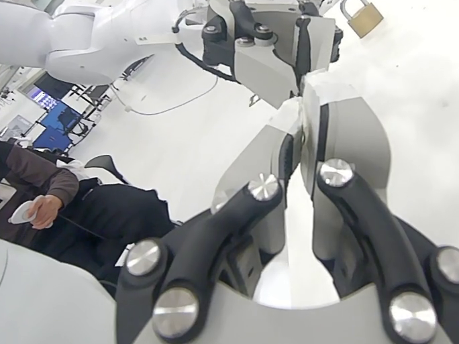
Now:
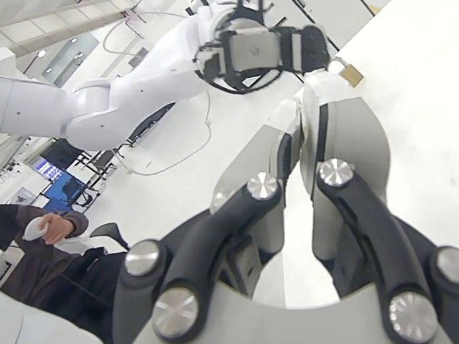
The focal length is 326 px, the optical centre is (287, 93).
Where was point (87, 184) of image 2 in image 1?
[83, 114]
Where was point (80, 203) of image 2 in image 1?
[76, 132]
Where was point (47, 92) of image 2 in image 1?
[21, 16]
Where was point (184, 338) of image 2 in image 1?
on the gripper
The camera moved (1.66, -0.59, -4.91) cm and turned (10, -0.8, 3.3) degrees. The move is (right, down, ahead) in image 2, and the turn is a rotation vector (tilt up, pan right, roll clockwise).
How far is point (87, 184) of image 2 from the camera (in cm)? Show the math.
In image 1: (83, 114)
Lens distortion: too large to triangulate
Estimated depth ≈ 586.5 cm
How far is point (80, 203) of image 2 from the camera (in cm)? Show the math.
In image 1: (76, 132)
Lens distortion: too large to triangulate
Estimated depth ≈ 555.5 cm
